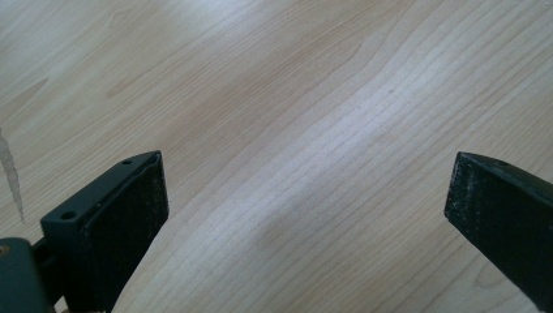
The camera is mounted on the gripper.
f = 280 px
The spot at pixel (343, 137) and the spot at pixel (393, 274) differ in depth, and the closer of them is the spot at pixel (393, 274).
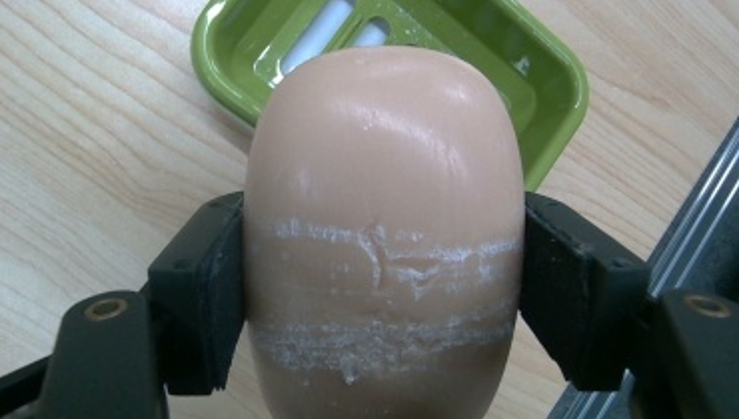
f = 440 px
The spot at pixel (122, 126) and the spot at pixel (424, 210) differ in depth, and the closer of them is the spot at pixel (424, 210).
